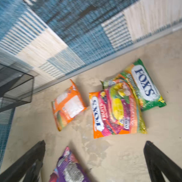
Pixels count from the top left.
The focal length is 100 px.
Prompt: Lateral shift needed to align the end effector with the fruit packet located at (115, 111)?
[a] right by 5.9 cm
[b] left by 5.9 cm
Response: a

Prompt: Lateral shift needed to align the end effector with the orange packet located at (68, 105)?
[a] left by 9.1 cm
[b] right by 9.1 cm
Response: a

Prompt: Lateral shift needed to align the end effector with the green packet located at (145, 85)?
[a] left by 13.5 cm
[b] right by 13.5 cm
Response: b

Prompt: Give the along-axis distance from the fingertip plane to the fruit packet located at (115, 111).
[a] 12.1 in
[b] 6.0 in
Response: b

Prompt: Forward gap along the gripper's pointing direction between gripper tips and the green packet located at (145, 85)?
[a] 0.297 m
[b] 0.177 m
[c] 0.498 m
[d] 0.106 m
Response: b

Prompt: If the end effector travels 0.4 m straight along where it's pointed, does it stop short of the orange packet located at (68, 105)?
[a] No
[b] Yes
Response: a

